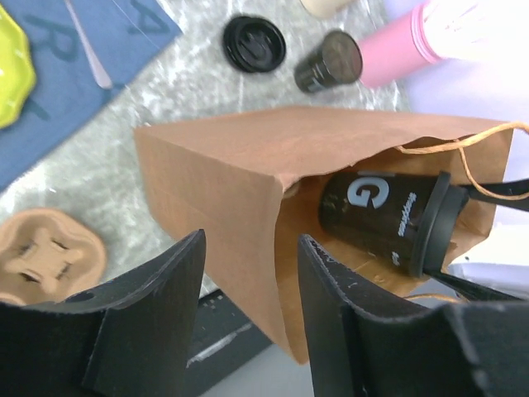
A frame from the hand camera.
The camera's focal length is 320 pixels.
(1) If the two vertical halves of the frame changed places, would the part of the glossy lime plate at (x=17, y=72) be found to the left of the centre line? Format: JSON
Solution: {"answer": "no"}
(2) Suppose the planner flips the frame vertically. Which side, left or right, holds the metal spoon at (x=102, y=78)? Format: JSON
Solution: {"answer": "left"}
